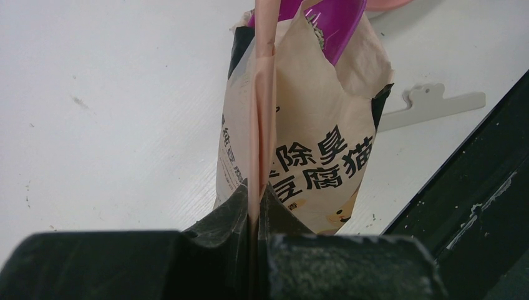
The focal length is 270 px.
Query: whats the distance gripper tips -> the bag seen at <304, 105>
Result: roughly 0.049 m
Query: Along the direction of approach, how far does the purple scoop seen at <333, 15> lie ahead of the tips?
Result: Something like 0.082 m.
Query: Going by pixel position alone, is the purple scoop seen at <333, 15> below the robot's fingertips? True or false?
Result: False.
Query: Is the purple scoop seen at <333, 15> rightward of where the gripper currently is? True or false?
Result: true
